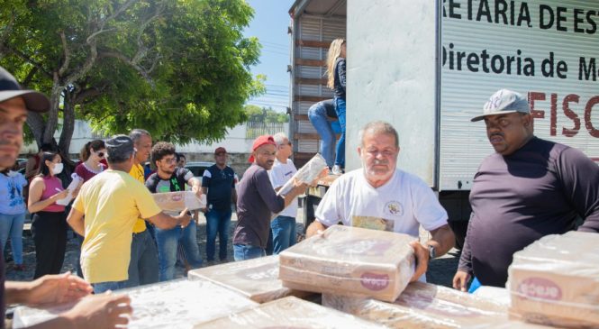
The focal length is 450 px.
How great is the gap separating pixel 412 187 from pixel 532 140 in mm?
765

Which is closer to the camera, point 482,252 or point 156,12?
point 482,252

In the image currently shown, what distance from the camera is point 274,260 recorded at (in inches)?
83.4

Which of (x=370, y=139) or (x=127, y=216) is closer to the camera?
(x=370, y=139)

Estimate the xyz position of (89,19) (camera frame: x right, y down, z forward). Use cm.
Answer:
(-438, -303, 935)

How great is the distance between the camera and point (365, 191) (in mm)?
2432

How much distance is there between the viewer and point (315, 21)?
7906 millimetres

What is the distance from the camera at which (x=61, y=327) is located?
124 centimetres

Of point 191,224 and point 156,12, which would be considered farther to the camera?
point 156,12

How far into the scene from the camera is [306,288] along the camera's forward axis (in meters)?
1.64

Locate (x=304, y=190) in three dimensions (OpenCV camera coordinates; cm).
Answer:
(4, 23, 398)

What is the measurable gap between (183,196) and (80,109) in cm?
1050

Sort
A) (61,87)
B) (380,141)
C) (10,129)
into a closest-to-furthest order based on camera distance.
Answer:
(10,129)
(380,141)
(61,87)

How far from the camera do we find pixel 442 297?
5.32 ft

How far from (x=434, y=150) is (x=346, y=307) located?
274 centimetres

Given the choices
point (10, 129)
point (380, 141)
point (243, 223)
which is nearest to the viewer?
point (10, 129)

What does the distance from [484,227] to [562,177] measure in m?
0.49

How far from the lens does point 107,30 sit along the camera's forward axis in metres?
9.27

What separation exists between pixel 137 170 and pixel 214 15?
9.87 meters

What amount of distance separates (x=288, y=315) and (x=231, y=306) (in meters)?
0.29

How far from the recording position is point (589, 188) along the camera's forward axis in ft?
7.30

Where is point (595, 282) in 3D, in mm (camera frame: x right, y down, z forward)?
(770, 306, 1164)

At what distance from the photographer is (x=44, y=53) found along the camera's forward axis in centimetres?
1012
